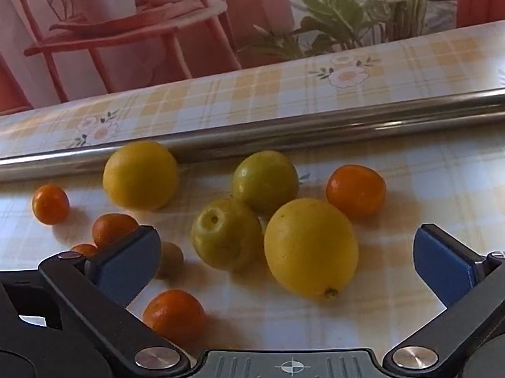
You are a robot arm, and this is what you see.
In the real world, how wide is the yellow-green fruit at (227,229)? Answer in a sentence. The physical width of the yellow-green fruit at (227,229) comes out to 4.6 centimeters.
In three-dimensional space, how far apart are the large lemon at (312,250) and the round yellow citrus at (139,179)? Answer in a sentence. The 3D distance between the large lemon at (312,250) and the round yellow citrus at (139,179) comes to 15.6 centimeters.
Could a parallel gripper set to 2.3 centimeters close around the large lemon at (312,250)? nope
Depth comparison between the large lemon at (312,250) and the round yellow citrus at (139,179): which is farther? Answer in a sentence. Of the large lemon at (312,250) and the round yellow citrus at (139,179), the one with the larger depth is the round yellow citrus.
